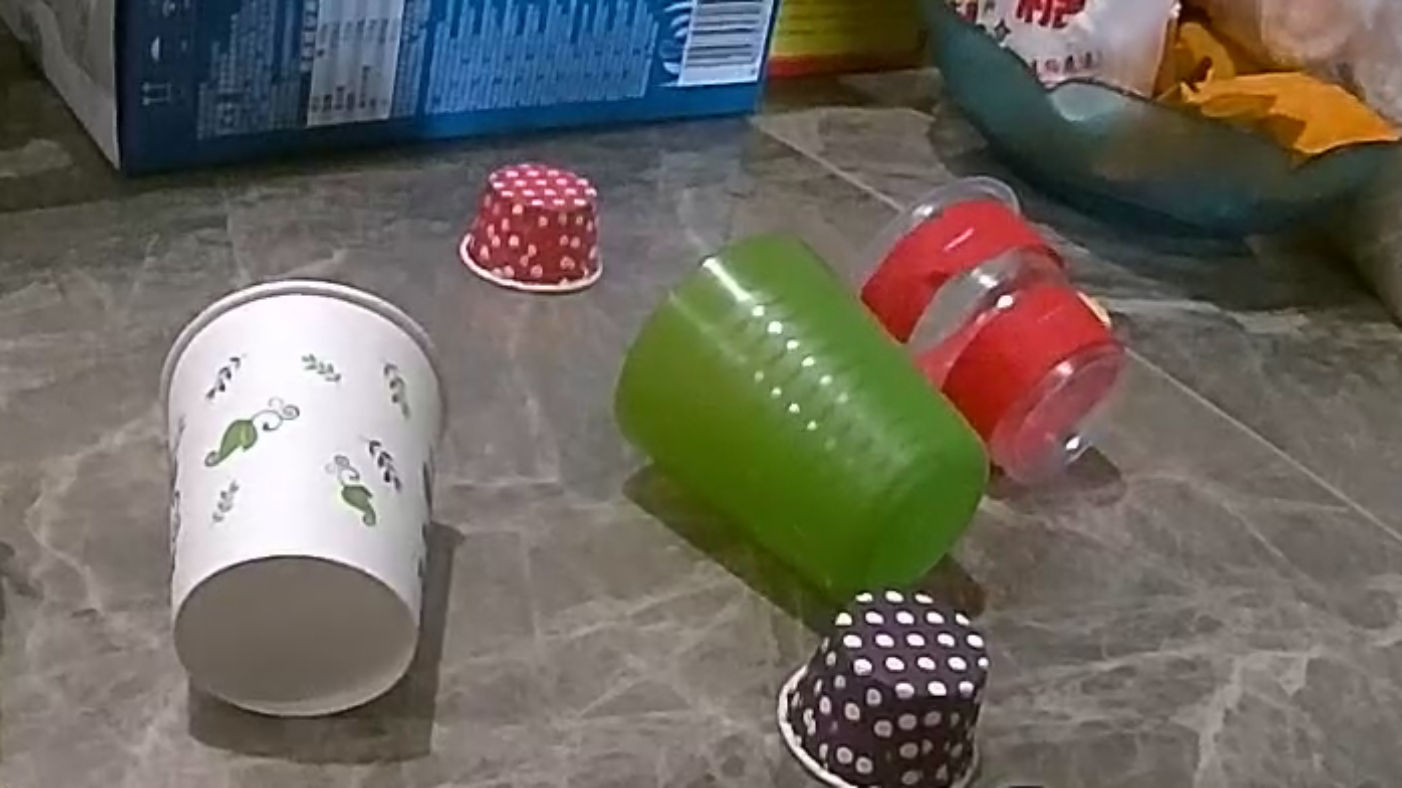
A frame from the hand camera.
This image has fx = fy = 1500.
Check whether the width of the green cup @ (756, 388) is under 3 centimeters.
no
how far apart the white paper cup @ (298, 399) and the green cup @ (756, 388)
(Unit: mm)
116 millimeters
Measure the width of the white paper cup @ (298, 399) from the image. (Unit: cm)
5.5 centimeters
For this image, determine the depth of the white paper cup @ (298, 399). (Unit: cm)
31.7 centimeters
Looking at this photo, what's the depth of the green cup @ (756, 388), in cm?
36.4 centimeters
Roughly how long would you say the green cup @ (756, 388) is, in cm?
9.6 centimeters
